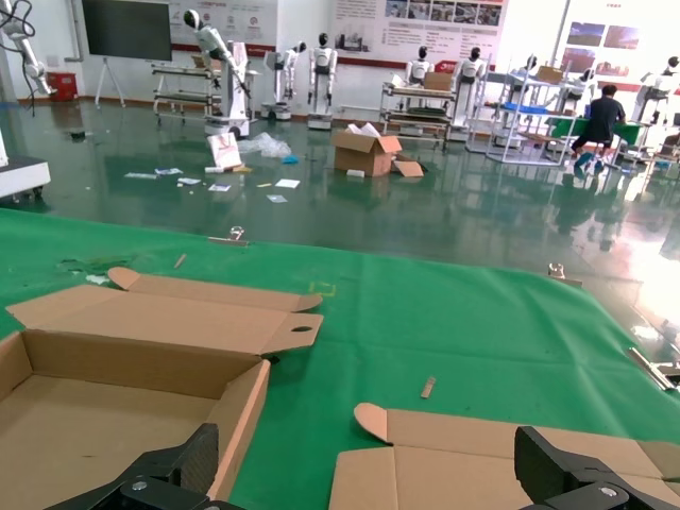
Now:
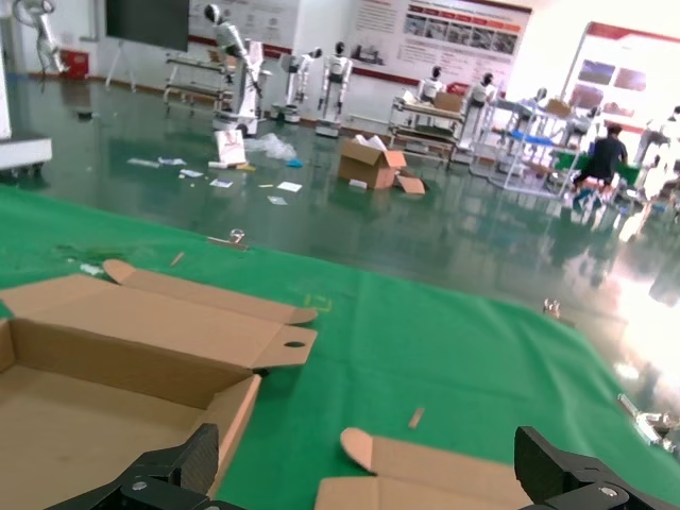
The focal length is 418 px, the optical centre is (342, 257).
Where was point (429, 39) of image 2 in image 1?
[412, 20]
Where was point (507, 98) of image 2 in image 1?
[497, 70]
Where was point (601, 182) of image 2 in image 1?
[601, 145]
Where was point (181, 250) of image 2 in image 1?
[183, 252]
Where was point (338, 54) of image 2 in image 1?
[322, 46]
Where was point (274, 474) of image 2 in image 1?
[292, 453]
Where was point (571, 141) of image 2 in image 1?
[566, 107]
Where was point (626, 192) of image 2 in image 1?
[627, 153]
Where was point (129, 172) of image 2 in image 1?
[127, 187]
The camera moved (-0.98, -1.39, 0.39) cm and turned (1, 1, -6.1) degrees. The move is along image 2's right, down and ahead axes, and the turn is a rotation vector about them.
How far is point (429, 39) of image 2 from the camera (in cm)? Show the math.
Match in image 1: (412, 20)
Lens distortion: small
Without the rotation = (412, 20) rotated by (-1, -1, 6.1) degrees = (428, 39)
Shift in x = 428 − 429 = -1 px, too small to triangulate
Depth ≈ 570.2 cm
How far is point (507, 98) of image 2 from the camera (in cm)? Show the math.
Match in image 1: (497, 70)
Lens distortion: small
Without the rotation = (497, 70) rotated by (-1, -1, 6.1) degrees = (506, 97)
Shift in x = 506 − 507 = -1 px, too small to triangulate
Depth ≈ 554.4 cm
